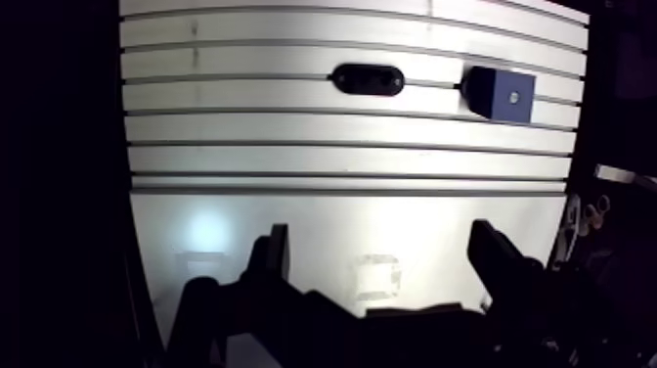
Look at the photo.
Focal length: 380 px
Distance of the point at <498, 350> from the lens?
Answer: About 7.6 cm.
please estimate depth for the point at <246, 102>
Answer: I'd estimate 53.5 cm.
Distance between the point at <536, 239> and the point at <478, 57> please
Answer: It comes to 37.4 cm.
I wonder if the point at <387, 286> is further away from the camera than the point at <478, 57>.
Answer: yes
